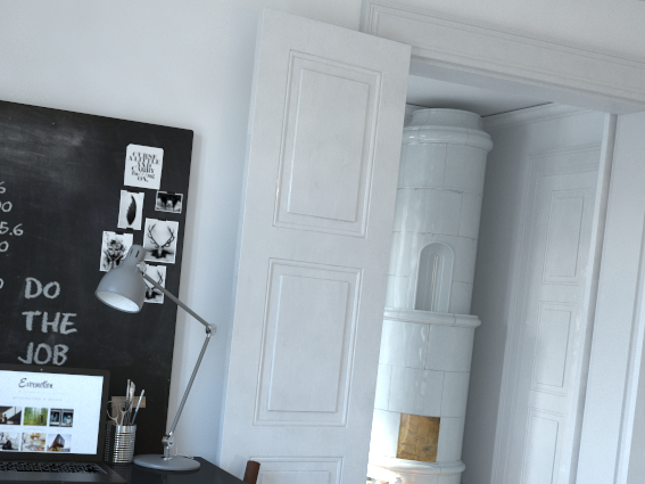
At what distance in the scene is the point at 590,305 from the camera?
15.7 feet

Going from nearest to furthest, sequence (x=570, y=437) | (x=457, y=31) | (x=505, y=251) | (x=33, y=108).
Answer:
(x=33, y=108) → (x=457, y=31) → (x=570, y=437) → (x=505, y=251)

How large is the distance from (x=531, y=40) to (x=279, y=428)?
6.18ft

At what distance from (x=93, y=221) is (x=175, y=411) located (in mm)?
756

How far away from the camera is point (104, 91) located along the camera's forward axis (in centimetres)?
351

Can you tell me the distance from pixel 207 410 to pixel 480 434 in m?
4.16

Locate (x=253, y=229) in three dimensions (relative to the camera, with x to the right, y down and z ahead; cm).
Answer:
(-25, -4, 357)

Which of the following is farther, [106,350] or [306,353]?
[306,353]

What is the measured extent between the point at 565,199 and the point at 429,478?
6.80ft

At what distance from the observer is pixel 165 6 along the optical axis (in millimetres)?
3613

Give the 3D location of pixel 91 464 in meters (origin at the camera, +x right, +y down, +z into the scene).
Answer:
(-0.72, 0.69, 3.05)

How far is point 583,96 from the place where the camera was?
14.6ft

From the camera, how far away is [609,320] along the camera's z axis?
468 centimetres

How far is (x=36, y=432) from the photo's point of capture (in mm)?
3010

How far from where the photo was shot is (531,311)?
7.03 m

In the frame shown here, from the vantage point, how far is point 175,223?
11.7 feet

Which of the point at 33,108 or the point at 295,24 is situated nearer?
the point at 33,108

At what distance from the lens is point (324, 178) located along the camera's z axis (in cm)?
374

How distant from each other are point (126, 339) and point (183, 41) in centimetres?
108

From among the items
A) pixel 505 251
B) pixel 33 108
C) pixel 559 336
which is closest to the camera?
pixel 33 108

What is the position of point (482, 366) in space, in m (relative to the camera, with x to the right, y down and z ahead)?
(1.18, 0.92, 7.52)

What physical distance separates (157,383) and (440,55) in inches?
66.7

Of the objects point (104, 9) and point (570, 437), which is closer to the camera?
point (104, 9)
